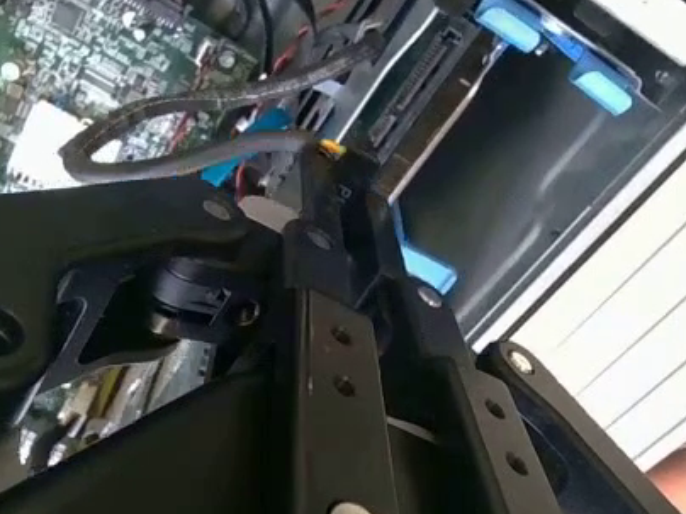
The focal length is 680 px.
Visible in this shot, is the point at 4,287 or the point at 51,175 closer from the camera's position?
the point at 4,287

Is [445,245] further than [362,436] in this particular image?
Yes

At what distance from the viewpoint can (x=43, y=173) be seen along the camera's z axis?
0.323 meters

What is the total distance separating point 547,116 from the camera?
0.772 feet

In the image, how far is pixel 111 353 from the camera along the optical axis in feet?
0.330

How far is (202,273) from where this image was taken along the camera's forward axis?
10.4 centimetres

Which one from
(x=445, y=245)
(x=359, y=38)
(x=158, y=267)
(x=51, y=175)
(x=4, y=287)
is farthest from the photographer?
(x=51, y=175)

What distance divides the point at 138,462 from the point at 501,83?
0.775 feet

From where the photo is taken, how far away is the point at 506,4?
159 mm

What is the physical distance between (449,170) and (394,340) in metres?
0.170

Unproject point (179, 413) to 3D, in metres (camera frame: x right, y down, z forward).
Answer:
(-0.019, 0.018, 0.079)

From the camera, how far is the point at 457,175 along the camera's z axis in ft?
0.891

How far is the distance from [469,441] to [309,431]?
2.5 centimetres

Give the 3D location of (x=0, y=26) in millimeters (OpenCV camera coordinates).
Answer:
(-154, -104, 289)

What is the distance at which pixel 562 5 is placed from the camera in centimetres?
16.2

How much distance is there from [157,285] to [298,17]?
0.216 metres

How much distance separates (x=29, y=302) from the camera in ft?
0.242

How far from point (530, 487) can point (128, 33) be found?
10.69 inches

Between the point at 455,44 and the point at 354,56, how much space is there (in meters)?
0.033

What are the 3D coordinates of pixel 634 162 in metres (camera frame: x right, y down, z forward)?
(0.077, -0.025, 0.180)

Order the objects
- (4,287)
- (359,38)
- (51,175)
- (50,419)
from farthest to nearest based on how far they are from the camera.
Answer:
(50,419) → (51,175) → (359,38) → (4,287)

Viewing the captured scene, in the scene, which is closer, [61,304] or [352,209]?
[61,304]

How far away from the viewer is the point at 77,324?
0.300 ft
